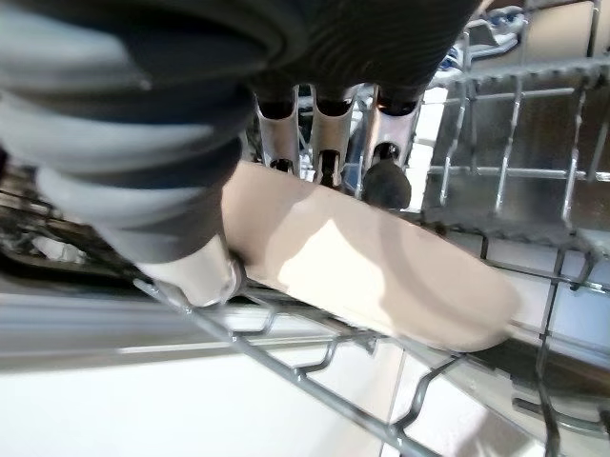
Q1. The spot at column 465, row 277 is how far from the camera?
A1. 12.2 centimeters

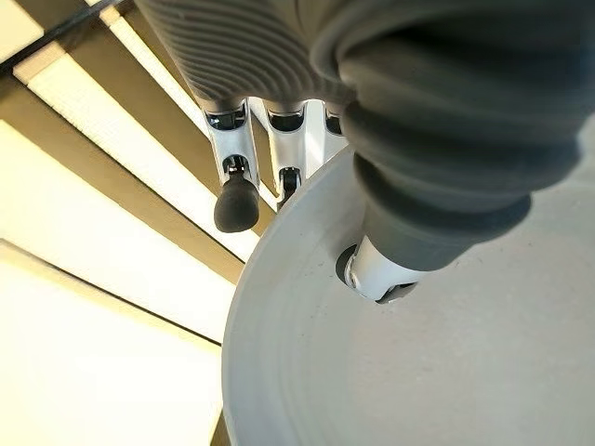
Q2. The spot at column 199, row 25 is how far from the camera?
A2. 6.8 centimeters

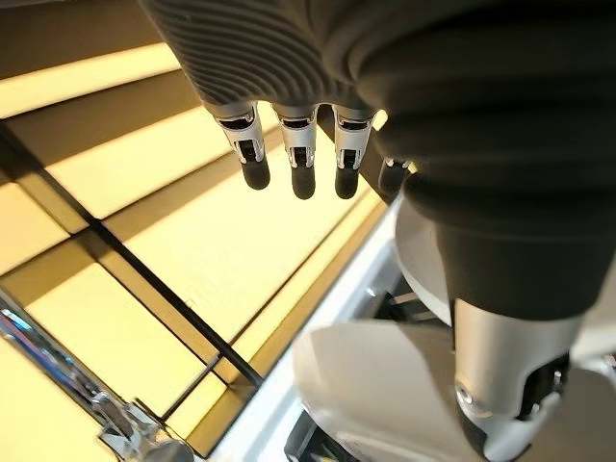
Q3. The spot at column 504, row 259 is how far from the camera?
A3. 6.3 centimeters

